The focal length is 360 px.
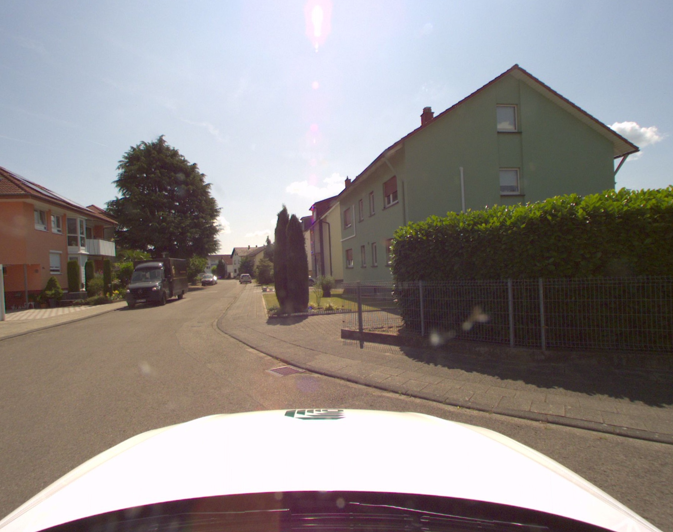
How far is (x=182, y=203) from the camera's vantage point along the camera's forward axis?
50633 mm

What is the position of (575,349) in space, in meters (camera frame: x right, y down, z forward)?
(3.48, 1.22, 5.56)

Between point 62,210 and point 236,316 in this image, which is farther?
point 62,210

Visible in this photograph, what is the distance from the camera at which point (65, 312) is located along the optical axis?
19260mm

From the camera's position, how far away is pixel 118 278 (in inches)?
1116

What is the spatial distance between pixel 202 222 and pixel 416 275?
3914cm

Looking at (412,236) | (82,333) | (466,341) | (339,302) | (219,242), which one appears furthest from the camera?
(219,242)

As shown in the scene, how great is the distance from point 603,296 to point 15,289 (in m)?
29.3

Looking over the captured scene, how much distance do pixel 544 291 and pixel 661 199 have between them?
1886 millimetres

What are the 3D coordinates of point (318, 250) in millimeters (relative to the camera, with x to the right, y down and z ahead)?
(-2063, -1624, 37831)

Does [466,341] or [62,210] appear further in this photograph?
[62,210]

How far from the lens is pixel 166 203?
40.4 metres

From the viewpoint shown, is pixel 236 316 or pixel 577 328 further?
pixel 236 316

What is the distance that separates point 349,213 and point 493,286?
18830 millimetres

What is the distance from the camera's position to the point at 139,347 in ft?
26.2

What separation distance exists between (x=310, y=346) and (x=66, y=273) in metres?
25.9

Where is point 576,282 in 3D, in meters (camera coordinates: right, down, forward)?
(3.51, 0.24, 5.58)

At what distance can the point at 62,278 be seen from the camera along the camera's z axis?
24.3 metres

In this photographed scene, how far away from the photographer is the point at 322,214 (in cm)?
4048

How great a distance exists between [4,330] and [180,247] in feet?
95.1

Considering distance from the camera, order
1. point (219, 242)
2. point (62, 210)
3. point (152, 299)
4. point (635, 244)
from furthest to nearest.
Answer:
1. point (219, 242)
2. point (62, 210)
3. point (152, 299)
4. point (635, 244)

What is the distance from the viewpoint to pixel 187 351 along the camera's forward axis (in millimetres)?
7546

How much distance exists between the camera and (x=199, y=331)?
10254 mm
